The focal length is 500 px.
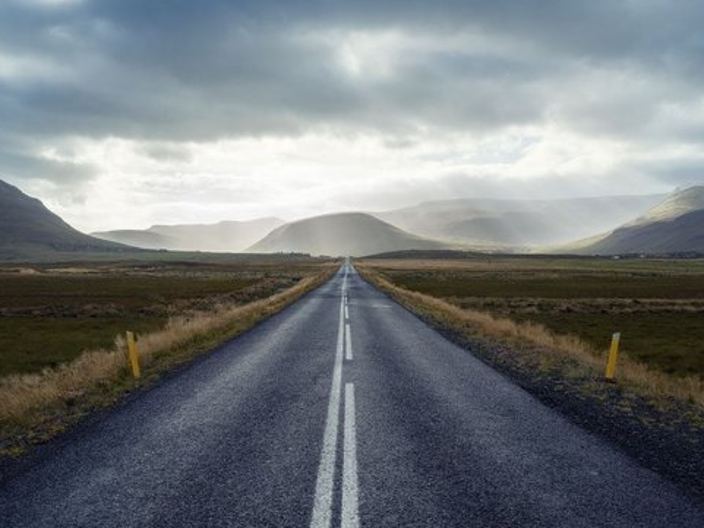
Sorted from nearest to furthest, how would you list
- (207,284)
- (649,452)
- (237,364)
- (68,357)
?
(649,452) < (237,364) < (68,357) < (207,284)

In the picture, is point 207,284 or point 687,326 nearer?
point 687,326

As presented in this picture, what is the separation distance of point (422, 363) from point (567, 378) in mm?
3507

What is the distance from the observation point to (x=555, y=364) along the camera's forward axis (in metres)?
13.2

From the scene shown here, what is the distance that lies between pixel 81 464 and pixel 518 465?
571 centimetres

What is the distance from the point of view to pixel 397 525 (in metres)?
4.83

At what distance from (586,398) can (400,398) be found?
3769mm

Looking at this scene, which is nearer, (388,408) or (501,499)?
(501,499)

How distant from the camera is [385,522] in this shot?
4884mm

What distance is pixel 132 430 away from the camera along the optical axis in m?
7.85

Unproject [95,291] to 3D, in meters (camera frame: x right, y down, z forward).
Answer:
(-27.13, 3.01, 52.21)

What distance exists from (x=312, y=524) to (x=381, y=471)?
4.94 feet

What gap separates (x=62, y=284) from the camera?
64064mm

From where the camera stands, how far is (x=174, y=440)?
23.8 feet

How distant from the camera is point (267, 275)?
79576 mm

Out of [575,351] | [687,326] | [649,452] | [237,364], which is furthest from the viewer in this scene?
[687,326]

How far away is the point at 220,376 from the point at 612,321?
27146mm

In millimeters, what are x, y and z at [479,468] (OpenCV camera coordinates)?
(1599, 2584, 6269)

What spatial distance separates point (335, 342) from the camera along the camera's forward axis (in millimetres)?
16342

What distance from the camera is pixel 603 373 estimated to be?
12.2 metres

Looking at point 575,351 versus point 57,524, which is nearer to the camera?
point 57,524

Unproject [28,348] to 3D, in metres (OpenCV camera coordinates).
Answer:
(-13.81, 3.65, 21.01)

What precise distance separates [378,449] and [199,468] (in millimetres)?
2380
